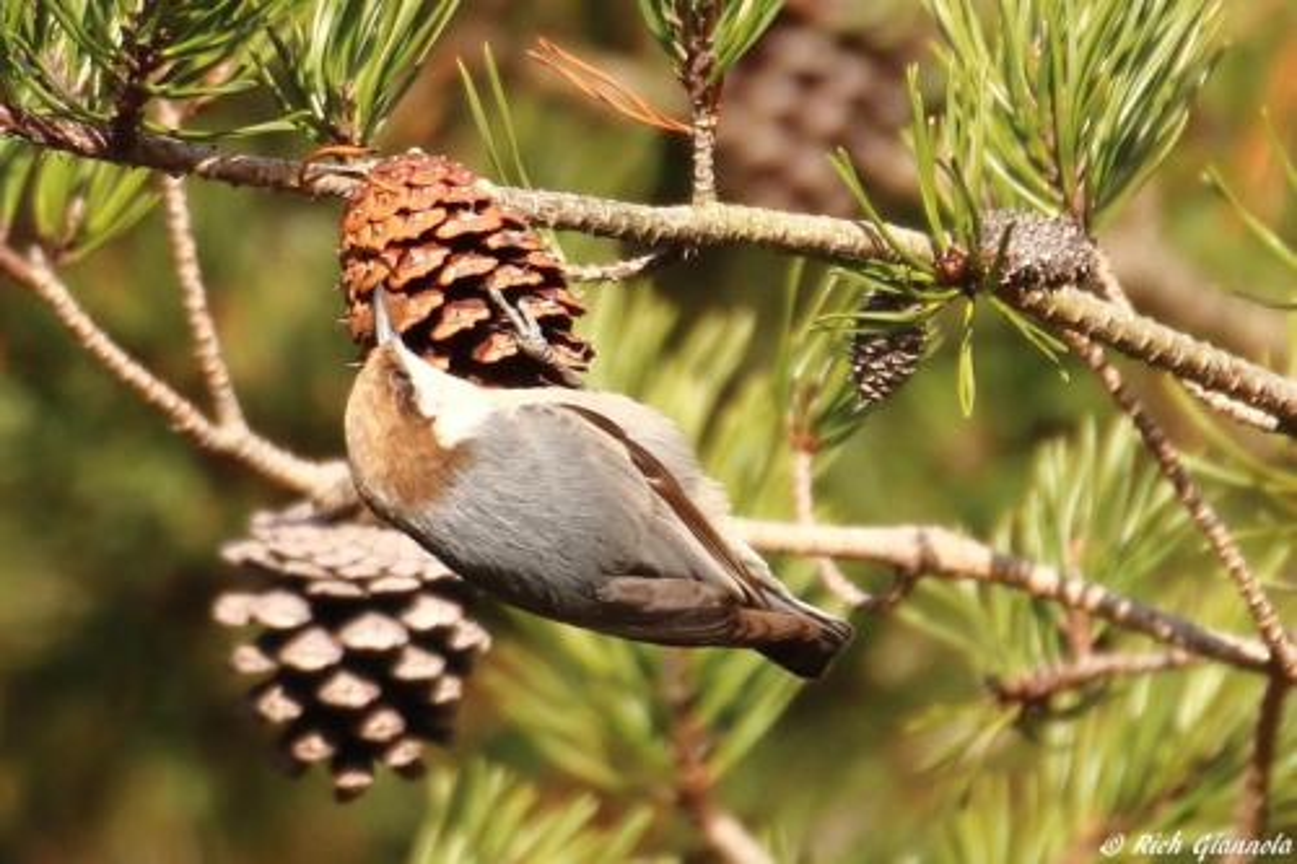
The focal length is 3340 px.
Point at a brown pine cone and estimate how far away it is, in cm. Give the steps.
Position in the image: (348, 642)
Opposite edges: (271, 515), (421, 769)
Span in the image = sqrt((421 - 271)**2 + (769 - 515)**2) = 295 px
Real span ~ 5.3 cm
Depth = focal length * real span / span in the image = 3340 * 5.3 / 295 = 60.0 cm
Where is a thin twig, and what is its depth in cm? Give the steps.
Position in the image: (999, 572)
Opposite edges: (735, 520), (1269, 655)
Span in the image = sqrt((1269 - 735)**2 + (655 - 520)**2) = 551 px
Real span ~ 9.4 cm
Depth = focal length * real span / span in the image = 3340 * 9.4 / 551 = 57.0 cm
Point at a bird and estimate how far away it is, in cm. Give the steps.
Position in the image: (569, 507)
Opposite edges: (351, 393), (839, 647)
Span in the image = sqrt((839 - 351)**2 + (647 - 393)**2) = 550 px
Real span ~ 9.4 cm
Depth = focal length * real span / span in the image = 3340 * 9.4 / 550 = 57.1 cm
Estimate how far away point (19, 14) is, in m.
0.480
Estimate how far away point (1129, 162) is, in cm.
52.5
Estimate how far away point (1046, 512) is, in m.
0.611
